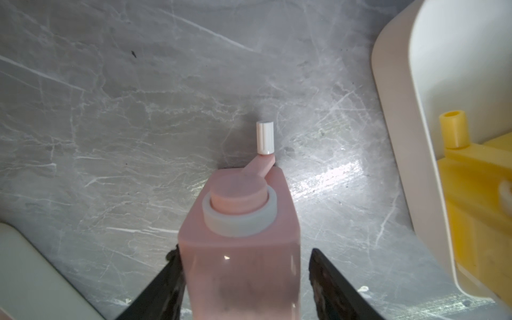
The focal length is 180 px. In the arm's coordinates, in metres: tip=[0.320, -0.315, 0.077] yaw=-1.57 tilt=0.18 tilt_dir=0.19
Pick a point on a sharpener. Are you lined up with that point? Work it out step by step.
Sharpener: pixel (241, 236)
Where the gripper would land: (250, 258)
Gap right in the image ≈ -0.003 m
Gap up in the image ≈ 0.026 m
Image right, in the arm's axes = (cos(yaw), sin(yaw)) = (cos(-1.57), sin(-1.57)) = (0.001, -1.000)
Image up, in the arm's axes = (-sin(yaw), cos(yaw)) = (1.000, 0.001)
Move = gap right × image right + gap up × image up = -0.003 × (0.001, -1.000) + 0.026 × (1.000, 0.001) = (0.026, 0.003) m
Target = tip + move = (0.320, -0.315) + (0.026, 0.003) = (0.346, -0.312) m
Length of the move = √(0.026² + 0.003²) = 0.026 m
Lined up (within 0.02 m)? 0.026 ≥ 0.02, so no
